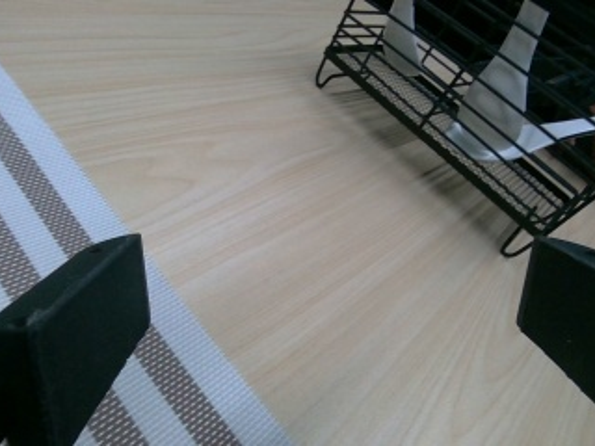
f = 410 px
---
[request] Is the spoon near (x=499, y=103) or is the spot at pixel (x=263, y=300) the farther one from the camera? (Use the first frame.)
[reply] The spoon near (x=499, y=103).
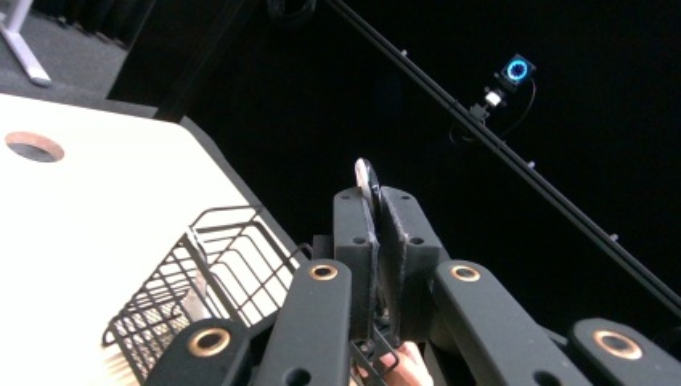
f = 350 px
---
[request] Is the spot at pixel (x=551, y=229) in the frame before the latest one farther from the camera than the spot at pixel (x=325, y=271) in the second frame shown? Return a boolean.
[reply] True
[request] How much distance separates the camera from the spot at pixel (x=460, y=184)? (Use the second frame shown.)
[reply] 115.9 centimetres.
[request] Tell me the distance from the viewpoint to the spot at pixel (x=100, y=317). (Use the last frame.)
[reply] 27.5 centimetres.
